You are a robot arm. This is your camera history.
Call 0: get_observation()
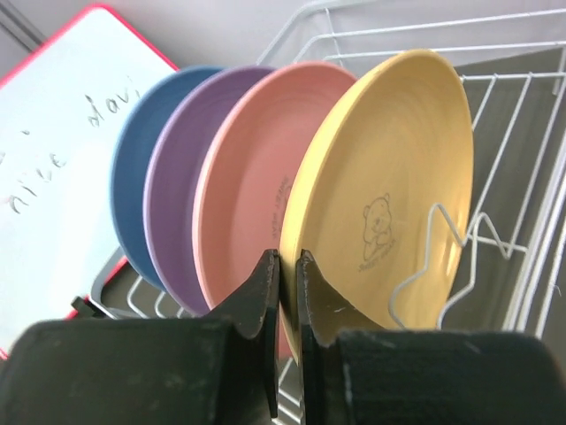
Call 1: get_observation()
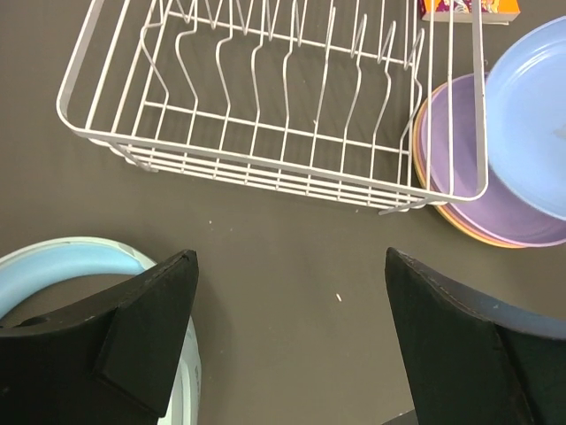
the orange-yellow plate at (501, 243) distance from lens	34 centimeters
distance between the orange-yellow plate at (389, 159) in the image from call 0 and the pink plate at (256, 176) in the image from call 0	7 centimeters
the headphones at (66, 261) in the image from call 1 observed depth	27 centimeters
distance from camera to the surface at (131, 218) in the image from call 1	32 centimeters
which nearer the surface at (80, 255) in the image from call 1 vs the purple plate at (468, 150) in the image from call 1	the surface at (80, 255) in the image from call 1
